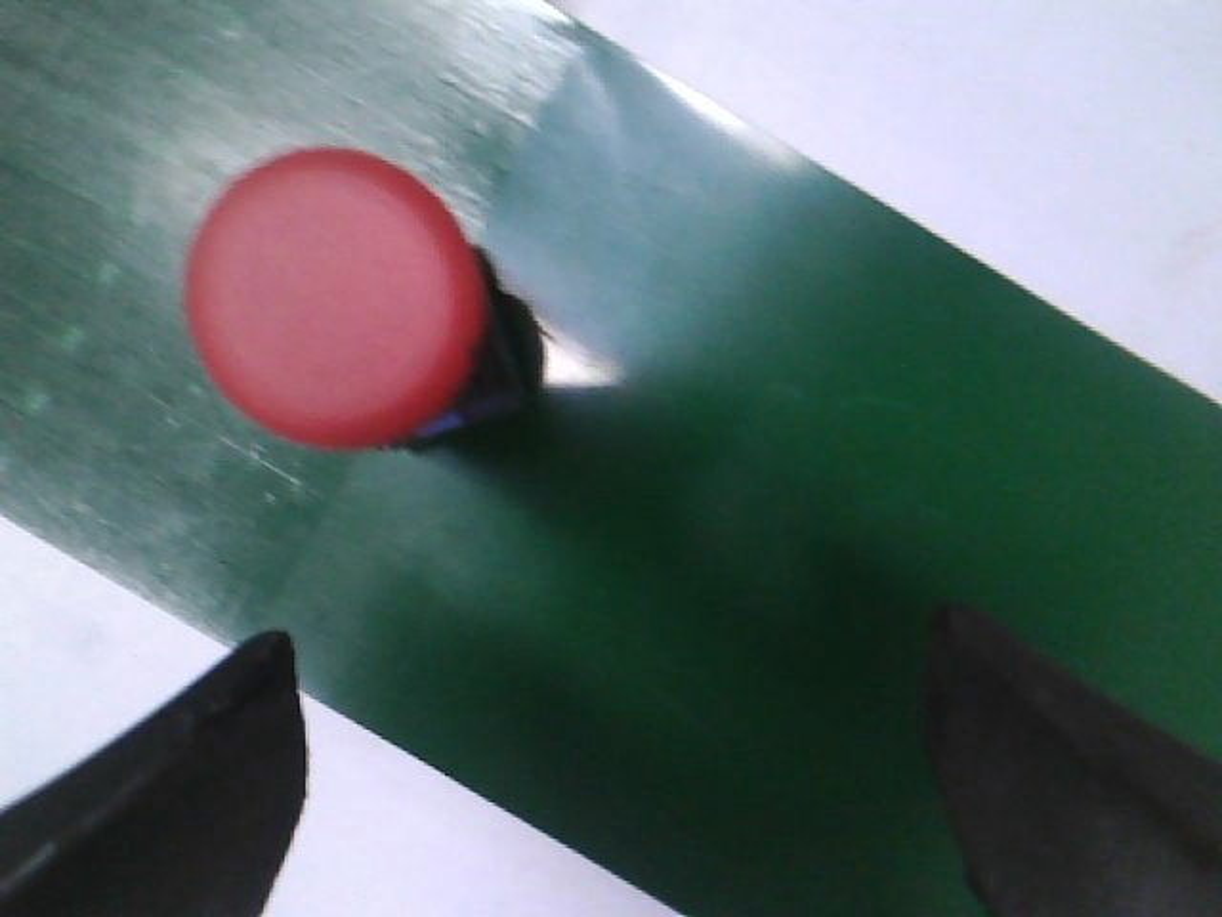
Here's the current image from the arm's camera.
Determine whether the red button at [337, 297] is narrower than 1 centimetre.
Nope.
